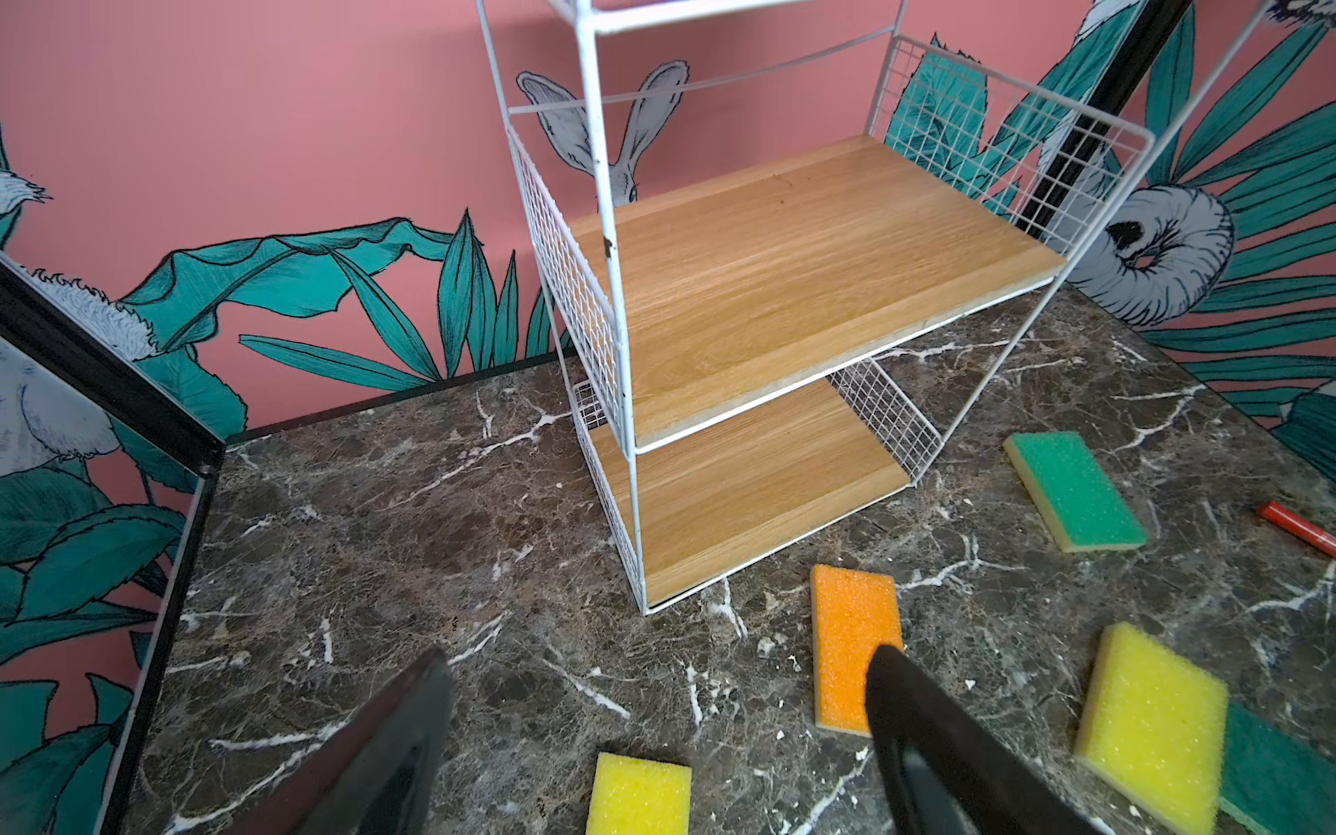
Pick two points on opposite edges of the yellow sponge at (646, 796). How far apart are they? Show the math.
True span ≈ 6.8 cm
Endpoints: (593, 793), (690, 800)
Apparent span = √((690 − 593)² + (800 − 793)²) = 97 px
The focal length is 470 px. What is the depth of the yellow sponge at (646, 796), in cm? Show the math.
Distance from the camera = focal length × true span / apparent span = 470 × 6.8 / 97 = 32.9 cm
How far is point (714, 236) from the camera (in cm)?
32.5
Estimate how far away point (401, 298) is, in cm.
52.6
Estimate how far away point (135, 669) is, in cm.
43.8
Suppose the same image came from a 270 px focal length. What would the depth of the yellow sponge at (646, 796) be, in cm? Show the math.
Distance from the camera = focal length × true span / apparent span = 270 × 6.8 / 97 = 18.9 cm
